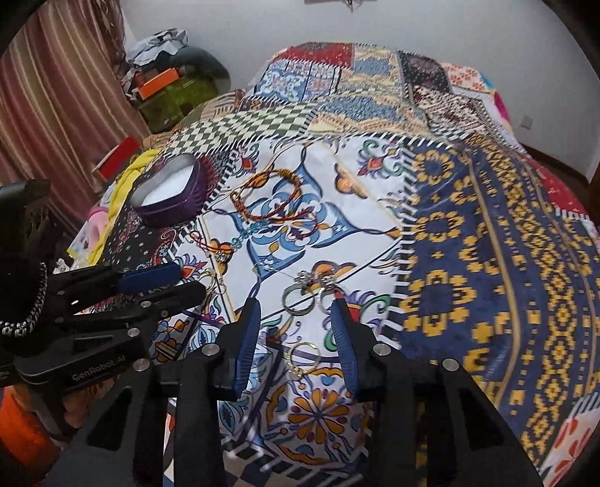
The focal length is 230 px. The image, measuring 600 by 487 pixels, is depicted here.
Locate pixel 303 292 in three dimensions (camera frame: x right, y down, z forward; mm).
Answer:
(3, 33, 157)

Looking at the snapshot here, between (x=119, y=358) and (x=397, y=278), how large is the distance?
0.16 m

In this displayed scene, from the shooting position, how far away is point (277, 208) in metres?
0.21

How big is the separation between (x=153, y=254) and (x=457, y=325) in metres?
0.24

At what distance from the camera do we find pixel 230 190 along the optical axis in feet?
0.79

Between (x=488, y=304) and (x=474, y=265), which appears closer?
(x=488, y=304)

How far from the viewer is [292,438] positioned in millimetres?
91

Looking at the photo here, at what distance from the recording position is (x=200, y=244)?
0.20 m

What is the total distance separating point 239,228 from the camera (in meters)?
0.20

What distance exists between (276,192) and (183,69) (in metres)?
1.59

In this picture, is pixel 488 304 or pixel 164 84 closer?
pixel 488 304

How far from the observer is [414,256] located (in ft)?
0.47

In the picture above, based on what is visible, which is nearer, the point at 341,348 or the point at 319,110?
the point at 341,348

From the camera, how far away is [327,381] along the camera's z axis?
4.44 inches

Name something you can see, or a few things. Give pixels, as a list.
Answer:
- striped curtain [54, 92]
- thin gold ring [304, 357]

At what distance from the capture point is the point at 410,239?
0.16m

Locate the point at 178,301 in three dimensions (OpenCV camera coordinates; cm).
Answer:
(-7.6, 3.6, 12.9)

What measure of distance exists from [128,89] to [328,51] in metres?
1.58
